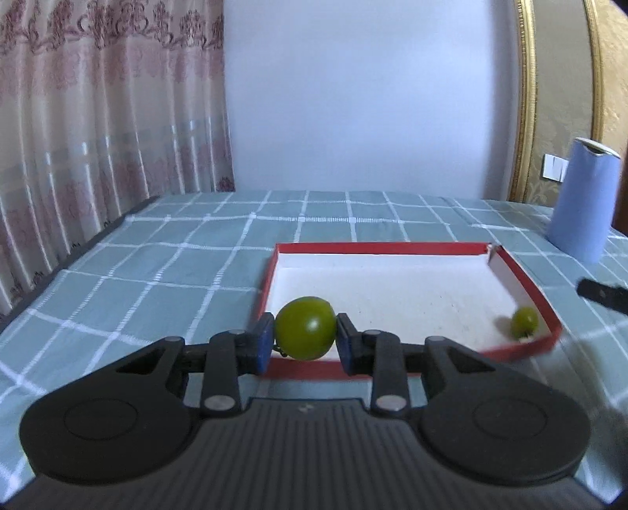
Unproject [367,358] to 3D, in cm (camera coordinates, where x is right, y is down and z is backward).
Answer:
(2.2, 3.9, -9.8)

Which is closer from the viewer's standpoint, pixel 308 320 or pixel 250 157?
pixel 308 320

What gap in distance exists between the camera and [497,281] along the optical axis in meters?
0.341

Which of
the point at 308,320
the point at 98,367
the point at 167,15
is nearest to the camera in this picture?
the point at 308,320

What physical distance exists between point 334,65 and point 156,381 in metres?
1.192

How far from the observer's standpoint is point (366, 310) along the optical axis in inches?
12.12

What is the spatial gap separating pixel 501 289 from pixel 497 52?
0.996 metres

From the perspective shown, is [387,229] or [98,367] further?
[387,229]

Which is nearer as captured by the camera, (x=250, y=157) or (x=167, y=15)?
(x=167, y=15)

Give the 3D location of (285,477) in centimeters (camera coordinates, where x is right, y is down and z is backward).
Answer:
(-0.4, 4.0, -3.9)

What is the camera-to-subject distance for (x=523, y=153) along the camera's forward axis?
2.551 ft

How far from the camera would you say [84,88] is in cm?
57.9

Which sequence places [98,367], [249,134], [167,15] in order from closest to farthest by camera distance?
1. [98,367]
2. [167,15]
3. [249,134]

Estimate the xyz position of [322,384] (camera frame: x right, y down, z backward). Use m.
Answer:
(0.014, 0.114, -0.228)

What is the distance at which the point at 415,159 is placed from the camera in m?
1.051

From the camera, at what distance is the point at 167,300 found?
12.76 inches

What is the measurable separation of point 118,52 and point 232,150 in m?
0.719

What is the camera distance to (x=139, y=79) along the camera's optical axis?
722 mm

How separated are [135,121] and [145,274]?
68.4 centimetres

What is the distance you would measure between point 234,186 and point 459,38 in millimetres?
1199

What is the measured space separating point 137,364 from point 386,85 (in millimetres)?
1154

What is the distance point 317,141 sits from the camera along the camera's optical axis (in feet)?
3.757

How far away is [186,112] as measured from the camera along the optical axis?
3.462ft
